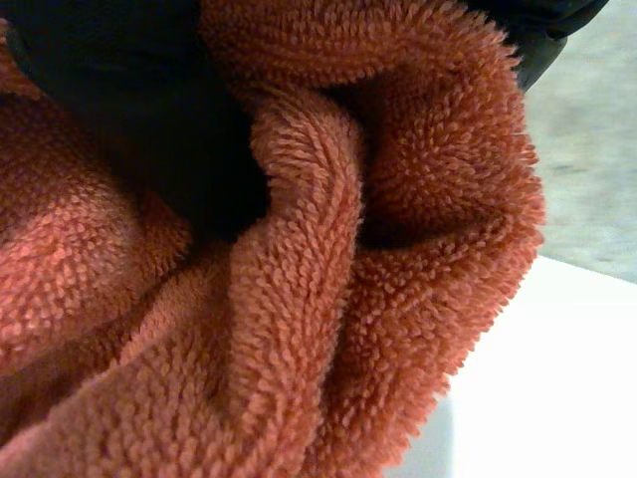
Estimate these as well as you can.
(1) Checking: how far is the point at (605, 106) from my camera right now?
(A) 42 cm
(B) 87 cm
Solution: A
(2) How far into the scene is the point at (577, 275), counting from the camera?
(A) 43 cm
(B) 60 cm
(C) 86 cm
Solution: A
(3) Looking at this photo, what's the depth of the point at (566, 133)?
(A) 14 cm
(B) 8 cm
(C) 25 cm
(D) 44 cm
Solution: D
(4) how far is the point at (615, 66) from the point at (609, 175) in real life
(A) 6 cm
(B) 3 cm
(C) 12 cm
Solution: C
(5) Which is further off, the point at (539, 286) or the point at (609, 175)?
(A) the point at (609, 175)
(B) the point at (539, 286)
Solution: A
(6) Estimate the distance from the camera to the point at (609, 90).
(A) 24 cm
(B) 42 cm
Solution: B
